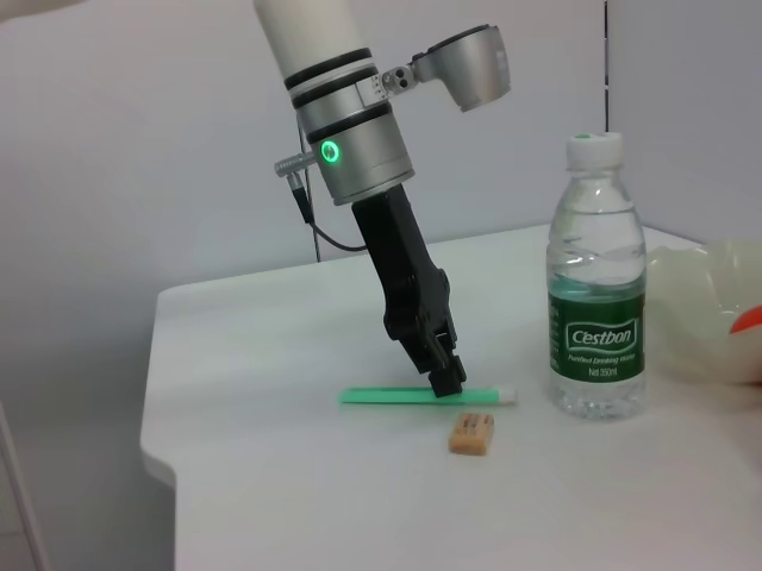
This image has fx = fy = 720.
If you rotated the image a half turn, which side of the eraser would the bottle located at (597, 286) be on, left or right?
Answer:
left
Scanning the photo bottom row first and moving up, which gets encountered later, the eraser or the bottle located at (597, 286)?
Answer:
the bottle
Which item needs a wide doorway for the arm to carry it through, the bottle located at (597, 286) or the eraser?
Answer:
the bottle
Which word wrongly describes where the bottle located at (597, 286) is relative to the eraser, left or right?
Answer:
left
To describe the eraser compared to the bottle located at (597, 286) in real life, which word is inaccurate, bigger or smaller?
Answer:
bigger
